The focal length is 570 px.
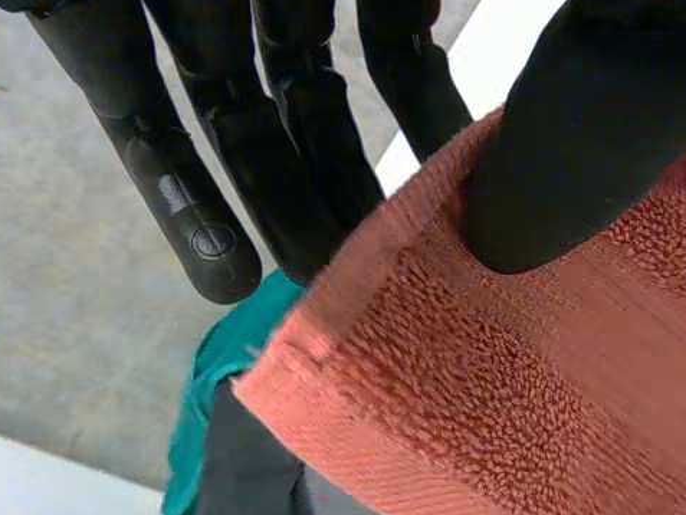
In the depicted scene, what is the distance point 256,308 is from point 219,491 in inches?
7.02

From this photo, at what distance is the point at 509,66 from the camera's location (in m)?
0.574

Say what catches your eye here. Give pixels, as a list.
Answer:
- orange towel [606, 417]

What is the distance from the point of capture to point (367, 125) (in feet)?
2.385

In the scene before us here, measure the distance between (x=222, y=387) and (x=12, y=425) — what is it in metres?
0.322

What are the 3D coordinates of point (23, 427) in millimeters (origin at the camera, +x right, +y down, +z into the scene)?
(-356, 191, 637)

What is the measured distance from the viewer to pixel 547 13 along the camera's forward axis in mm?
570

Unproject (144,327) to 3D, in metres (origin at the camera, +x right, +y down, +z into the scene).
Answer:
(-0.230, 0.082, 0.666)

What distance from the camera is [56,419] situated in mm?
648

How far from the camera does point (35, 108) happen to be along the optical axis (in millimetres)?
595

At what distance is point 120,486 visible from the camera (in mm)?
660

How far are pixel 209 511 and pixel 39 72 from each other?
18.47 inches

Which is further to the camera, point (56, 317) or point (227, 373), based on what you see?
point (56, 317)

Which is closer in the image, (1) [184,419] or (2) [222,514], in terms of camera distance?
(2) [222,514]

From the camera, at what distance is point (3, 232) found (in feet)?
1.973

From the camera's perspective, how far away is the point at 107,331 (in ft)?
2.142

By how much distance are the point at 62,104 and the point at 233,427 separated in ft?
1.319

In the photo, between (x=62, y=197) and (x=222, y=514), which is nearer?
(x=222, y=514)
